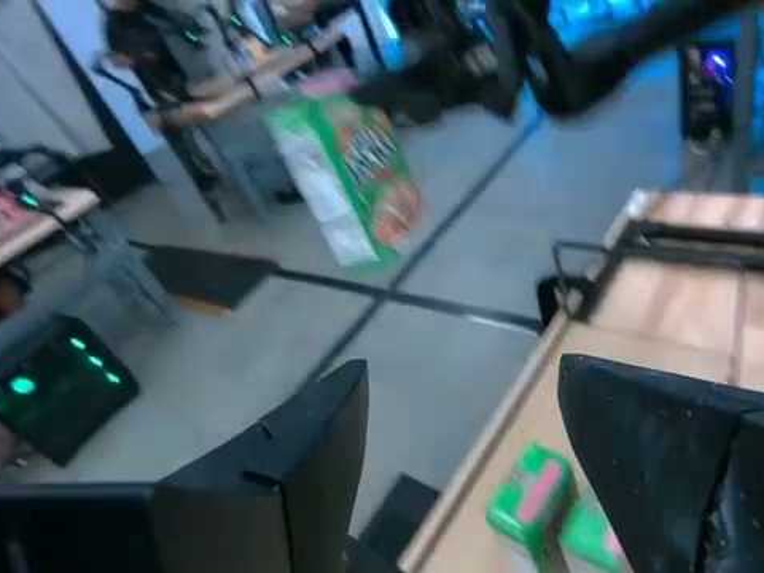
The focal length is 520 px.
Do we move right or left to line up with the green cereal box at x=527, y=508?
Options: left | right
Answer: right
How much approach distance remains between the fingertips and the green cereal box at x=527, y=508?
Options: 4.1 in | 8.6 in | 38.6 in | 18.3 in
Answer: 8.6 in
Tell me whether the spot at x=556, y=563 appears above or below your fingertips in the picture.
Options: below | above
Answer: below
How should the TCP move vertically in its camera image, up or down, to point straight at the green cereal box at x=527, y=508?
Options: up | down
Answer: down
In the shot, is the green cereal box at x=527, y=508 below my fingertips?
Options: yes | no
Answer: yes
